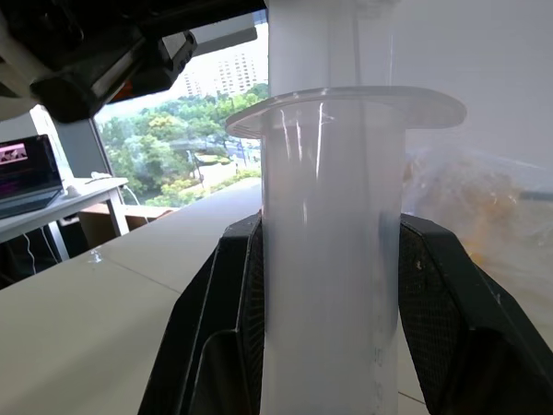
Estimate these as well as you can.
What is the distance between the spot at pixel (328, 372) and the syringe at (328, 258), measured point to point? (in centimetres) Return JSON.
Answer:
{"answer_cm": 2.7}
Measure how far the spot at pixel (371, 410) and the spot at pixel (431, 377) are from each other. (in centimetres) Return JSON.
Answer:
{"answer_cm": 2.4}
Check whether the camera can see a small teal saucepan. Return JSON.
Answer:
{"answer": false}
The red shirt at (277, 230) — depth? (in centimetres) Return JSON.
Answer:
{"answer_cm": null}
